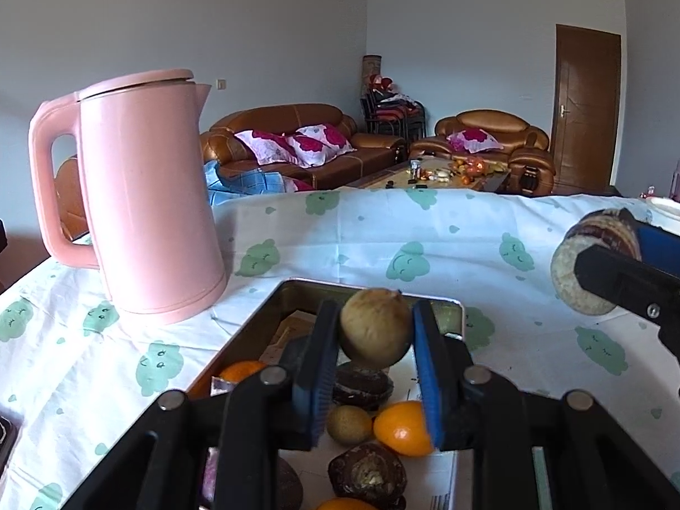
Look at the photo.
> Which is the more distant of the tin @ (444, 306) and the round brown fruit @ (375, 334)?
the tin
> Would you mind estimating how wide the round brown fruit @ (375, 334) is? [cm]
about 2.3 centimeters
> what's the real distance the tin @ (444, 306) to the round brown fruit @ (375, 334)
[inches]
about 6.4 inches
